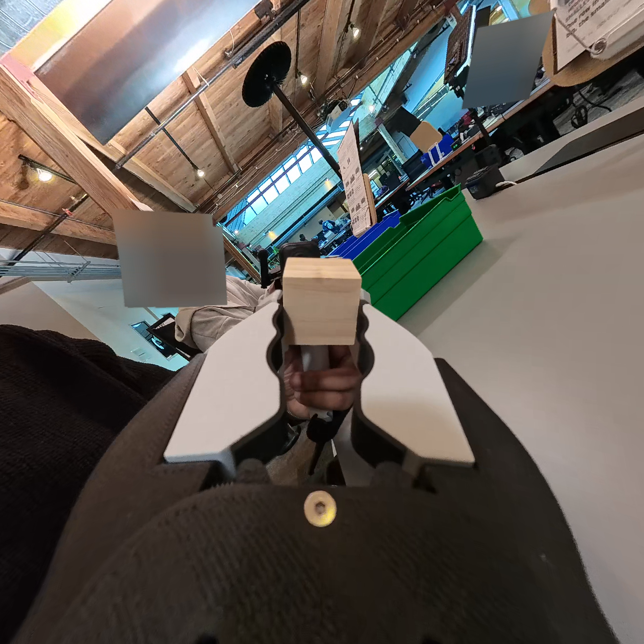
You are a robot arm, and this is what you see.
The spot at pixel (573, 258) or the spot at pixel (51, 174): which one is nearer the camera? The spot at pixel (573, 258).
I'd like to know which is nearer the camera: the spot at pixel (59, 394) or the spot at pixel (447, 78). Should be the spot at pixel (59, 394).
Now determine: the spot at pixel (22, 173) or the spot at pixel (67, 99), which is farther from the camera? The spot at pixel (22, 173), it's more distant.
